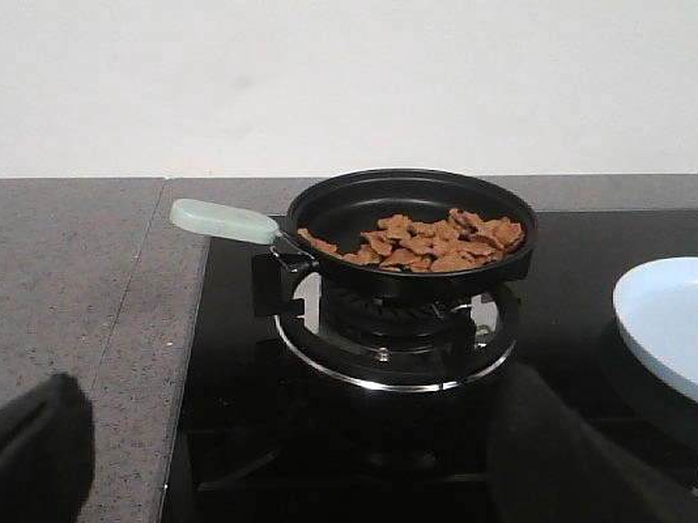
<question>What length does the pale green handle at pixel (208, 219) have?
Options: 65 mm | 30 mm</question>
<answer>65 mm</answer>
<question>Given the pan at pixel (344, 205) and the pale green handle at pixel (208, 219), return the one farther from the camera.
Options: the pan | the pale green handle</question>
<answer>the pan</answer>
